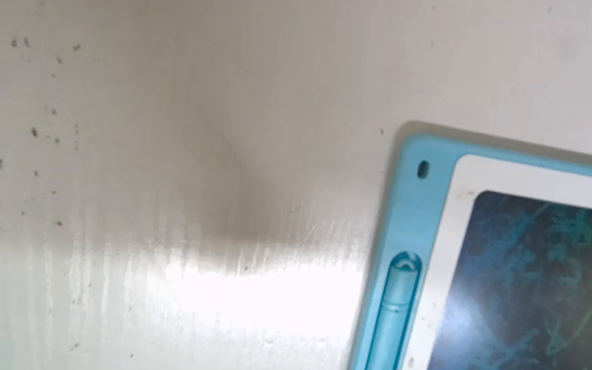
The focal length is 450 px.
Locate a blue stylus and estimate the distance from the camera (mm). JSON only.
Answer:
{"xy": [393, 323], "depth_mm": 136}

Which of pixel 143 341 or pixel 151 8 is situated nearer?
pixel 151 8

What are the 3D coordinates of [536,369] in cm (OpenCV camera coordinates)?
(8.0, 5.8, 14.5)

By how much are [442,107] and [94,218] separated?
0.101 metres

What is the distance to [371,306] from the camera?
13.4 centimetres

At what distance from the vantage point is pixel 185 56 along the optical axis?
115 mm

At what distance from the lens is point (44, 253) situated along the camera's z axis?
12.8 cm

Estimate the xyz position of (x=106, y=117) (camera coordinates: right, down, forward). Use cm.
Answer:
(-4.9, -1.7, 11.9)

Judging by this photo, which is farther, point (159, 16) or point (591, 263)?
point (591, 263)

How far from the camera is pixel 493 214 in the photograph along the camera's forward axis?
12.8cm

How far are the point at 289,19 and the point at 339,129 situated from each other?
3.0 cm

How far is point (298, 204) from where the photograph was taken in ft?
0.420

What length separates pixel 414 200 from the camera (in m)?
0.125

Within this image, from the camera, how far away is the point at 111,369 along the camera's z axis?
0.456ft

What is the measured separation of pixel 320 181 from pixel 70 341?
3.39 inches

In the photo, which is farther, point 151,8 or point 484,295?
point 484,295

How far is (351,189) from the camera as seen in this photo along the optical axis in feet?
0.420

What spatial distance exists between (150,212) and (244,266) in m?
0.030
